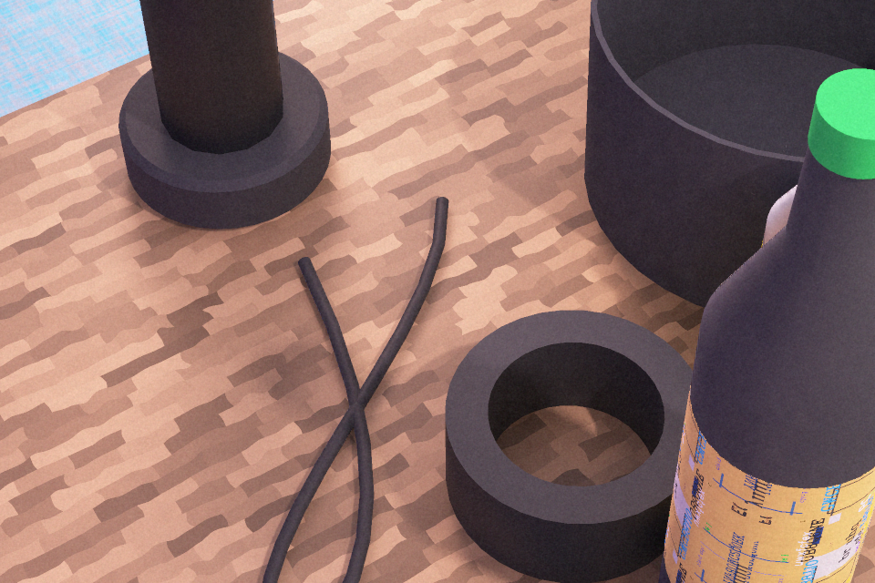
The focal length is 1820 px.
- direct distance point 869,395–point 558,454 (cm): 24
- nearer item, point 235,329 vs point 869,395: point 869,395
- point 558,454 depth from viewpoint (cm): 83
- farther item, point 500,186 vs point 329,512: point 500,186
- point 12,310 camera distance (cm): 88
